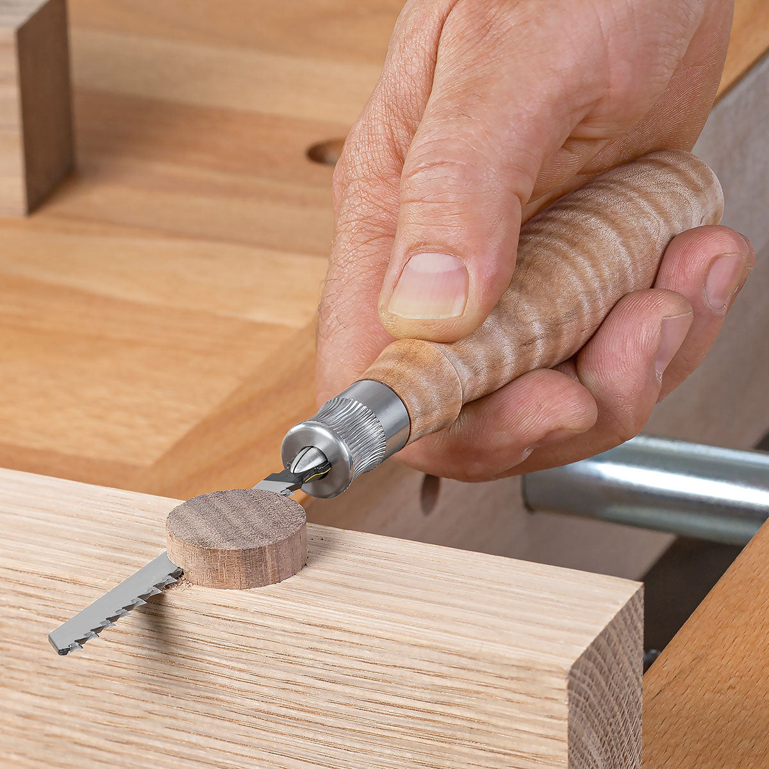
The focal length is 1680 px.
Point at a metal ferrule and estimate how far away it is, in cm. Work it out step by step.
Location: (350, 434)
Endpoints: (287, 466), (399, 399)
Span in pixels = √((399 − 287)² + (466 − 399)²) = 131 px
True span ≈ 2.9 cm
Depth = focal length × true span ÷ span in pixels = 1680 × 2.9 ÷ 131 = 37.2 cm
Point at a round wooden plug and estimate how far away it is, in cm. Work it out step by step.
Location: (238, 539)
Endpoints: (166, 539), (305, 537)
Span in pixels = √((305 − 166)² + (539 − 537)²) = 139 px
True span ≈ 2.7 cm
Depth = focal length × true span ÷ span in pixels = 1680 × 2.7 ÷ 139 = 32.6 cm
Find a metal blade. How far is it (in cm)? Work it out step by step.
Location: (166, 566)
Endpoints: (55, 647), (323, 456)
Span in pixels = √((323 − 55)² + (647 − 456)²) = 329 px
True span ≈ 6.5 cm
Depth = focal length × true span ÷ span in pixels = 1680 × 6.5 ÷ 329 = 33.2 cm
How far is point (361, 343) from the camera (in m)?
0.50
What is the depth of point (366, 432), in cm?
36.5
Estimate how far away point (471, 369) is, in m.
0.41
